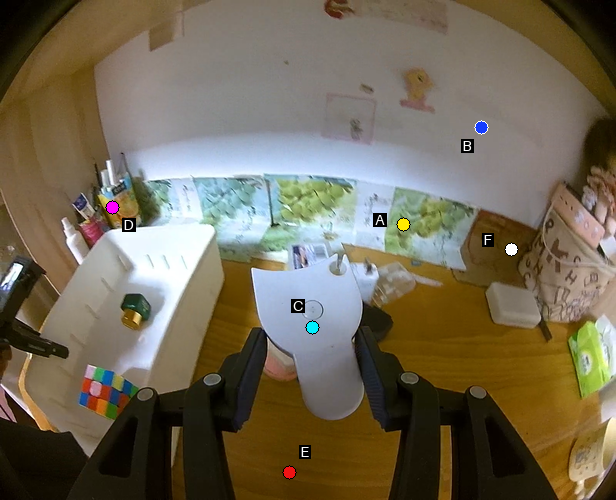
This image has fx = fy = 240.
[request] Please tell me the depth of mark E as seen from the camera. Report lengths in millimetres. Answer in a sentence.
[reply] From the look of it, mark E is 182 mm from the camera.
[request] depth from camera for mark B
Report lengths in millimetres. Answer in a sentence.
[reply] Seen from the camera, mark B lies at a depth of 253 mm.
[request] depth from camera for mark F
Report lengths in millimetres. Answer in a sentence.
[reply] From the viewpoint of this photo, mark F is 385 mm away.
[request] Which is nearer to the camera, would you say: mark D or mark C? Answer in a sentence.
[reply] Of mark D and mark C, nearest the camera position is mark C.
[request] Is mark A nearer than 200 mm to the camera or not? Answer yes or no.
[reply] No
